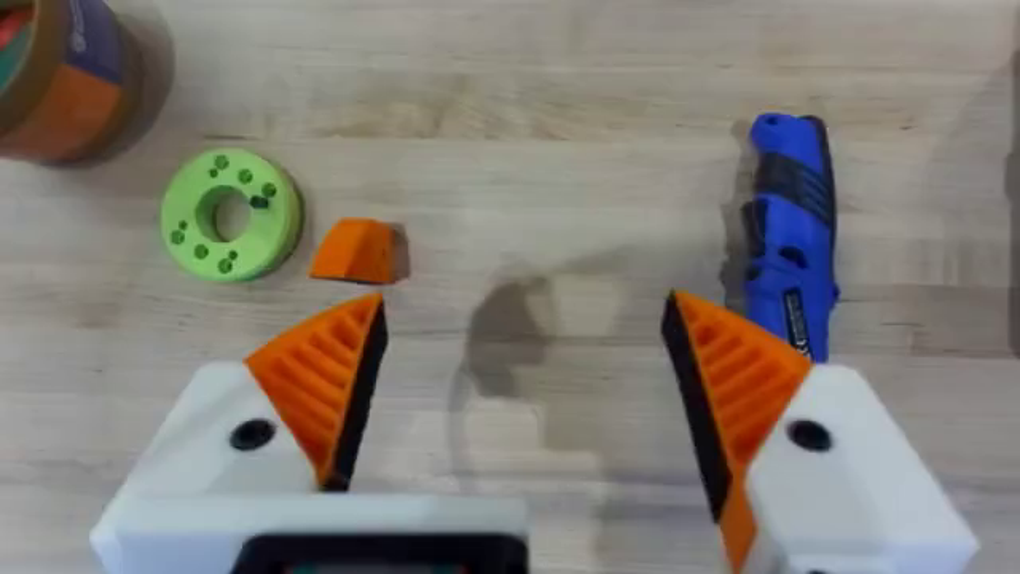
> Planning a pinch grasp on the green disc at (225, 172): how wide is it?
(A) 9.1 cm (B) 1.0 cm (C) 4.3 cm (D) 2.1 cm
A
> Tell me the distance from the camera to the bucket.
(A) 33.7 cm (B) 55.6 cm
A
